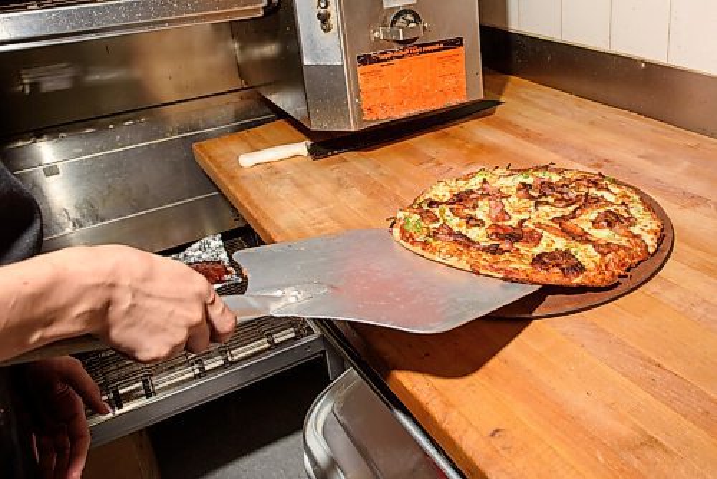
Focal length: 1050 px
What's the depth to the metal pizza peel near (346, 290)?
Maybe 44.2 in.
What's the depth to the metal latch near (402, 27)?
Maybe 56.9 in.
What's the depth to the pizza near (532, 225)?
Maybe 48.8 in.
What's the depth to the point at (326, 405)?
Maybe 56.0 in.
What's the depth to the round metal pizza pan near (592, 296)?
Maybe 44.9 in.
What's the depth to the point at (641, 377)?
Maybe 41.1 in.
